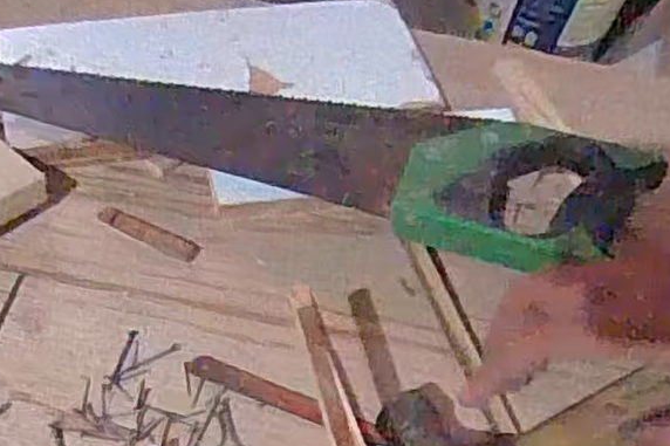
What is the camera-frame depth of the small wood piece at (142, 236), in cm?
47.6
